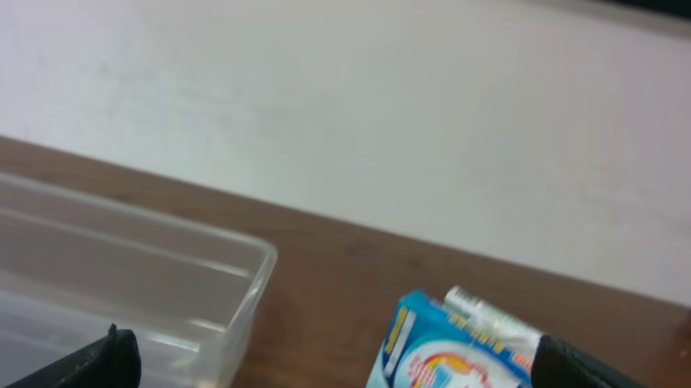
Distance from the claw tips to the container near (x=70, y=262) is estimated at 35.0 centimetres.
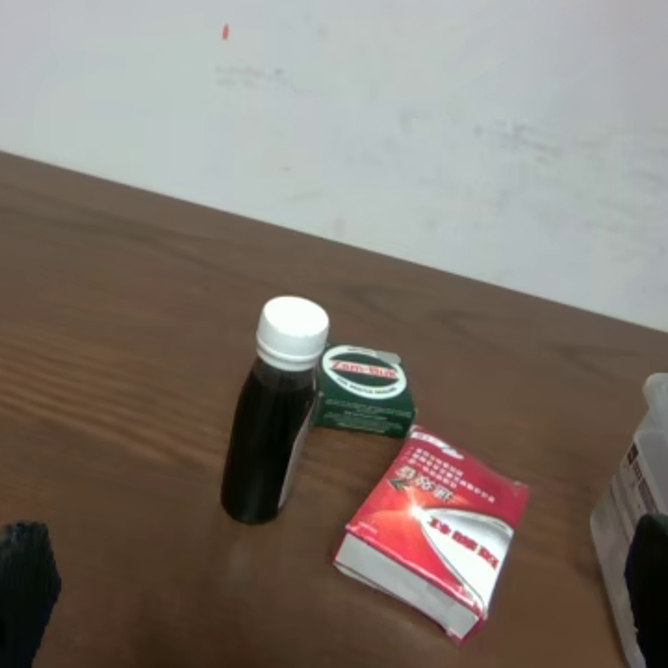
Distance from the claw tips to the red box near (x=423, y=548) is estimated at 18.9 centimetres.
